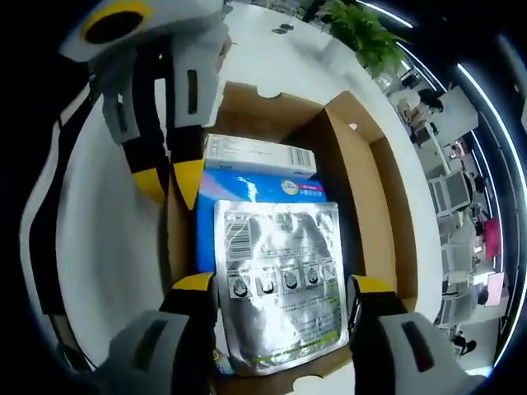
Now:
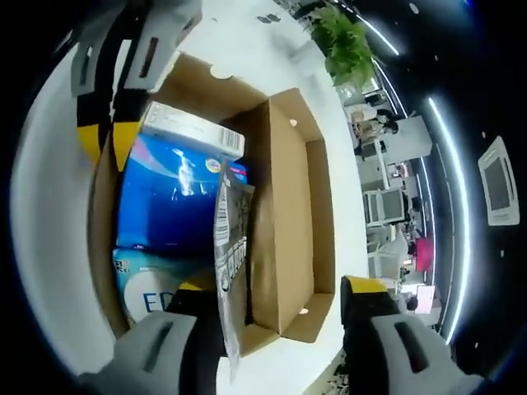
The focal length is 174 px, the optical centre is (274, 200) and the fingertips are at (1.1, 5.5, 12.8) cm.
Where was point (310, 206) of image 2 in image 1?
[387, 207]
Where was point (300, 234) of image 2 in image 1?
[383, 239]
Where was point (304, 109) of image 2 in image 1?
[360, 110]
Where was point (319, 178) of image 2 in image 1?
[390, 176]
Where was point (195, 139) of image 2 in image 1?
[264, 164]
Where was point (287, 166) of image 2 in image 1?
[360, 173]
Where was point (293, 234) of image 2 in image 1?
[376, 241]
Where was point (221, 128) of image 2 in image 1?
[287, 148]
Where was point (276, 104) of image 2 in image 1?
[333, 112]
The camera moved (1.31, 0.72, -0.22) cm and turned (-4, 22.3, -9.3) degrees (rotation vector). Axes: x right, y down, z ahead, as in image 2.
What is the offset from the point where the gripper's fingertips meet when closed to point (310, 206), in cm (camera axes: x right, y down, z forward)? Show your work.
Same point in image 1: (387, 207)
Lens distortion: too large to triangulate
Depth by eye ≈ 31.1 cm
Right of the camera = (x − centre x) × depth / focal length = (310 − 274) × 31.1 / 174 = 6.4 cm
Down from the camera = (y − centre y) × depth / focal length = (206 − 200) × 31.1 / 174 = 1.1 cm
Offset = (right, down, depth) − fingertips = (6.4, 1.1, 31.1) − (1.1, 5.5, 12.8) = (5.3, -4.4, 18.3) cm
Would closing now pinch that exact spot? no
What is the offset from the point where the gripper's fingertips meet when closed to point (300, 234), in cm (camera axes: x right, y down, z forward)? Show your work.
Same point in image 1: (383, 239)
Lens distortion: too large to triangulate
Depth by eye ≈ 24.4 cm
Right of the camera = (x − centre x) × depth / focal length = (300 − 274) × 24.4 / 174 = 3.6 cm
Down from the camera = (y − centre y) × depth / focal length = (234 − 200) × 24.4 / 174 = 4.8 cm
Offset = (right, down, depth) − fingertips = (3.6, 4.8, 24.4) − (1.1, 5.5, 12.8) = (2.5, -0.7, 11.6) cm
Would closing now pinch that exact spot? no
